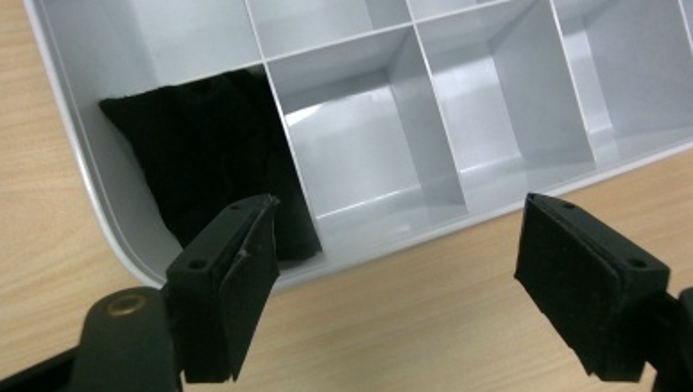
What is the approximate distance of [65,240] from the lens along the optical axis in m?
0.192

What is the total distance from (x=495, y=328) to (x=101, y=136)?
21.2 centimetres

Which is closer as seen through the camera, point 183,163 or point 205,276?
point 205,276

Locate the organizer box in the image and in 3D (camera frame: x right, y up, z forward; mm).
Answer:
(534, 79), at (91, 56, 184)

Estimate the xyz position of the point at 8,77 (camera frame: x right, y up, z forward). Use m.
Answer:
(-0.159, 0.056, 0.187)

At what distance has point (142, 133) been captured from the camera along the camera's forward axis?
0.458ft

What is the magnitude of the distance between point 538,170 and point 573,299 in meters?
0.119

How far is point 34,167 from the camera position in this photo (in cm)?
18.9

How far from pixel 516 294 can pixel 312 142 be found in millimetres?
145

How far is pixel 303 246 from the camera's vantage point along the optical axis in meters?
0.143

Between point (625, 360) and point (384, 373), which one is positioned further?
point (384, 373)

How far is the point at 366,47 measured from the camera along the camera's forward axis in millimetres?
164

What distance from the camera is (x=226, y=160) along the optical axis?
155mm

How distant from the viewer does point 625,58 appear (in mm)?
199

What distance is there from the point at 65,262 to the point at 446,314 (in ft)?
0.646

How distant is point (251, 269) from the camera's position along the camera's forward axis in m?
0.081

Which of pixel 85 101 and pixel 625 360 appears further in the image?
pixel 85 101

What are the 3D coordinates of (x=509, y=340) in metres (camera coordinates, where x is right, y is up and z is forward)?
(0.095, -0.084, 0.221)
